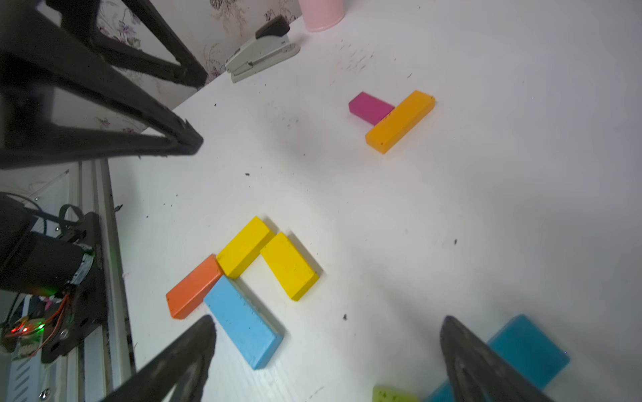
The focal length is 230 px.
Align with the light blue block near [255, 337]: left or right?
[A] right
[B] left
B
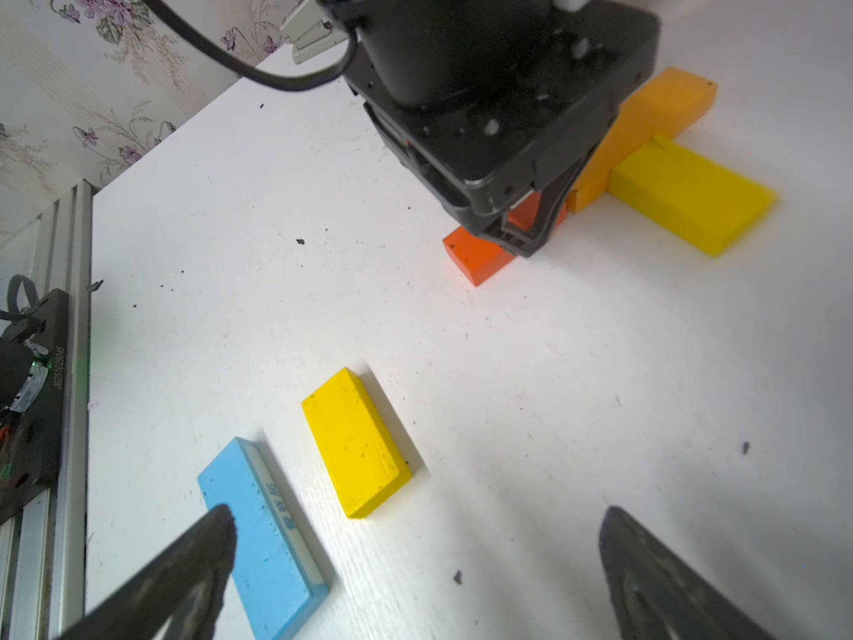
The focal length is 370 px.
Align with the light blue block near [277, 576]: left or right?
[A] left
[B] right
A
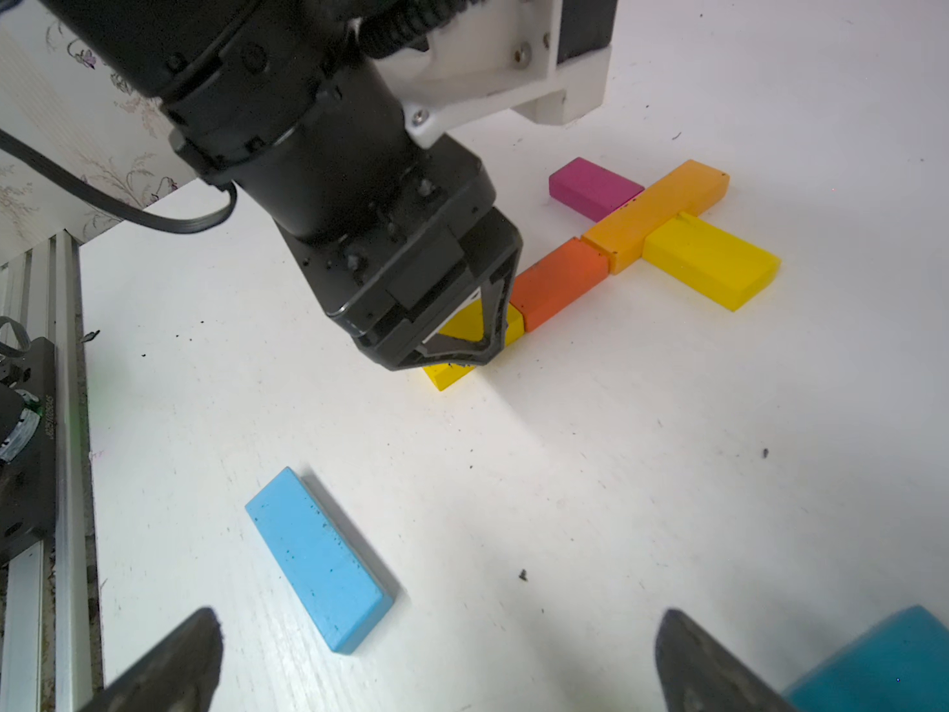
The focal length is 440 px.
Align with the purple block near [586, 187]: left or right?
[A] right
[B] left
A
